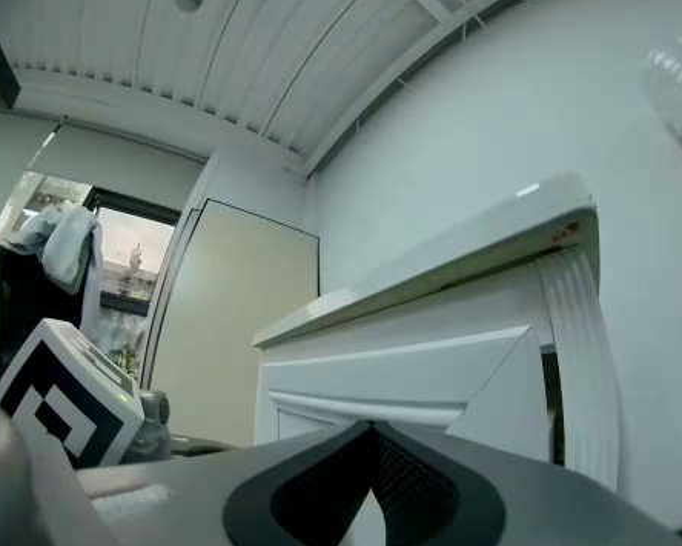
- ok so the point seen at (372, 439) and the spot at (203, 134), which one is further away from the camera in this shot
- It's the spot at (203, 134).
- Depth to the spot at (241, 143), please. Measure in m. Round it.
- Looks like 2.34 meters.
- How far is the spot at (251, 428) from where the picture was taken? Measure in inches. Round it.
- I'd say 39 inches.
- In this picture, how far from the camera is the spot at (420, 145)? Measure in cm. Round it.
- Roughly 121 centimeters from the viewpoint.
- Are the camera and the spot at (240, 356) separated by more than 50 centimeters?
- yes
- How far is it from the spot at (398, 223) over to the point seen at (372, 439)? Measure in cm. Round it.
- Close to 115 centimeters.
